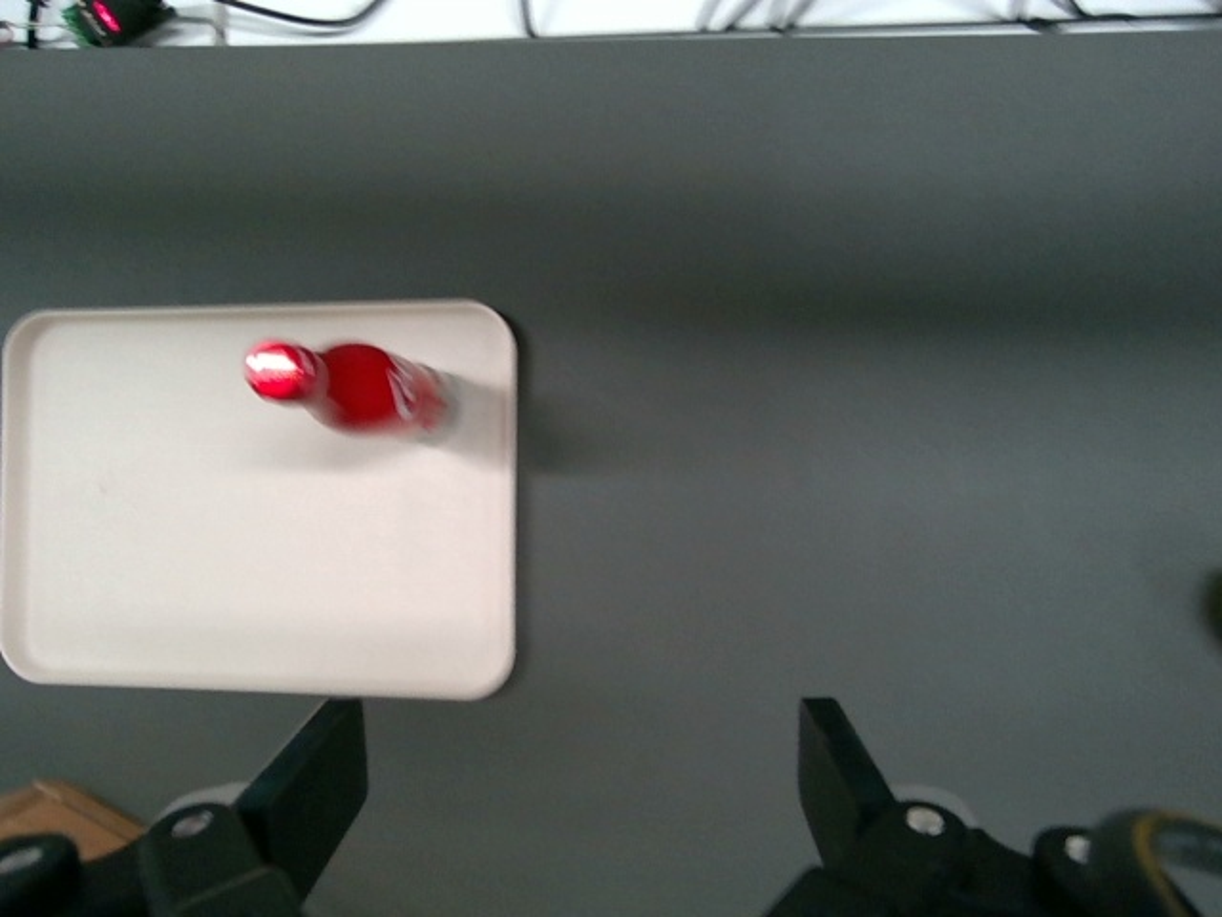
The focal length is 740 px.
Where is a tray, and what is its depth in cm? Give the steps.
Location: (230, 554)
Opposite edges: (258, 306), (258, 690)
Size in the image = 690 - 306 = 384 px
True size ~ 27.2 cm
Depth = focal length * true size / size in the image = 740 * 27.2 / 384 = 52.4 cm
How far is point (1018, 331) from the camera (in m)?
0.478
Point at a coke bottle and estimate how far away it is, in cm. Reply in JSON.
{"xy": [354, 386], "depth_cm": 37.3}
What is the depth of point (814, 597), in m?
0.486
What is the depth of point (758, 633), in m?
0.489
